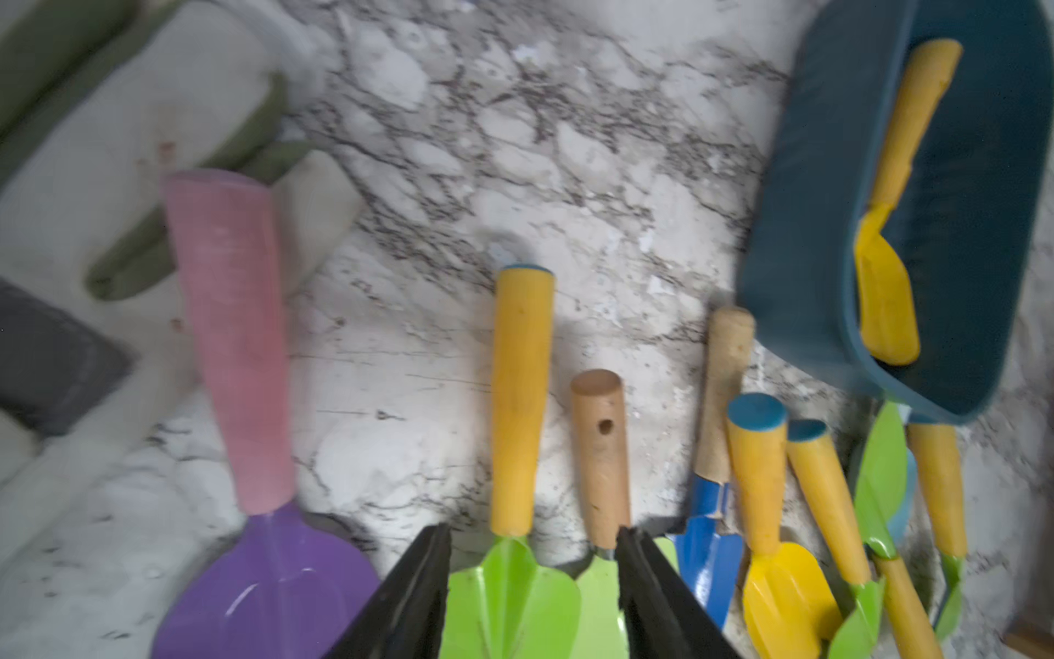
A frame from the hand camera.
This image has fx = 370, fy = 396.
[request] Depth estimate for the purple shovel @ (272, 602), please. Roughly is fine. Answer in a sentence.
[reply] The z-distance from the camera to the purple shovel @ (272, 602) is 13 centimeters.
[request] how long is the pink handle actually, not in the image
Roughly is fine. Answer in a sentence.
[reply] Along its longest axis, the pink handle measures 10 centimeters.
